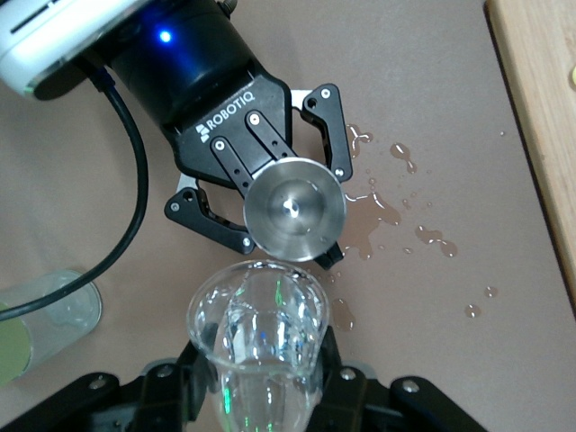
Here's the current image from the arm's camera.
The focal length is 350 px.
nearer the camera, point 477,180 or point 132,58 = point 132,58
estimated depth of the steel cup at pixel 296,209 = 6.3 in
depth reading for point 352,128 = 11.5 in
range point 477,180 to the steel cup at pixel 296,209 = 7.7 in
estimated depth of point 516,268 = 11.3 in
